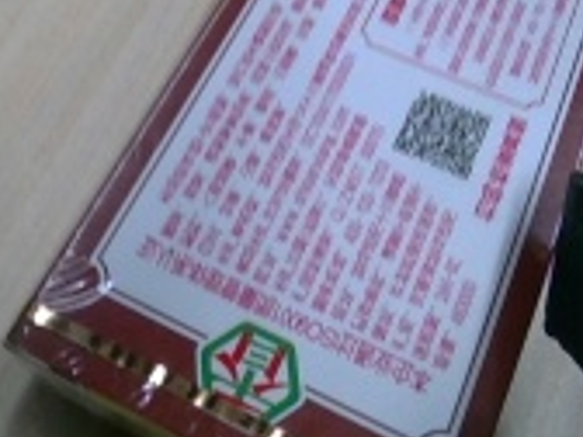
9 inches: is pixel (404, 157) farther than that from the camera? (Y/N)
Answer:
N.
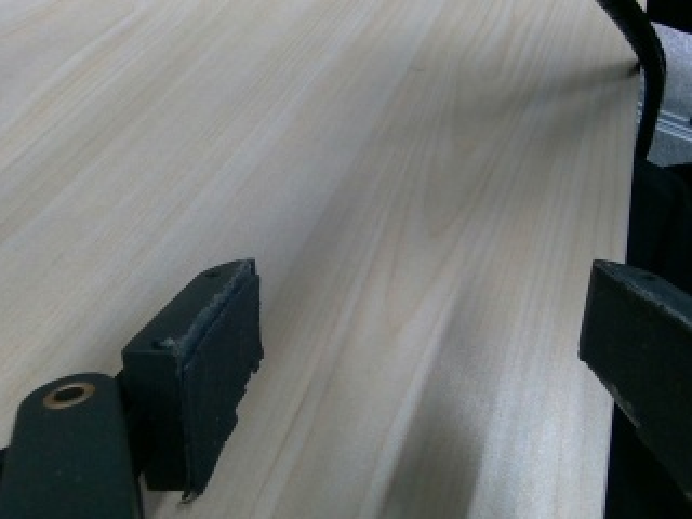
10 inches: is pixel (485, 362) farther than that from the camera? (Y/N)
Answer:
N.
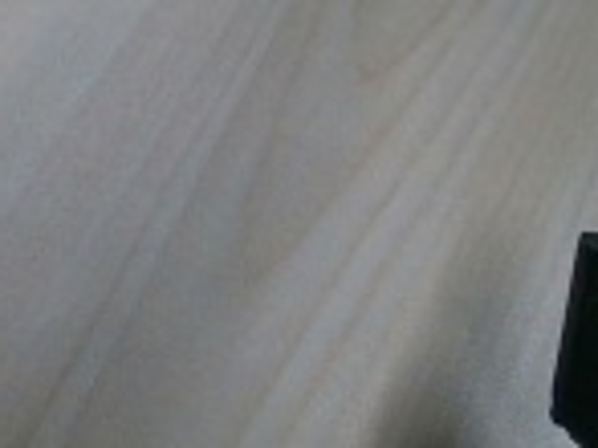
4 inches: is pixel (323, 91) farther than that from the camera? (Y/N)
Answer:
Y.
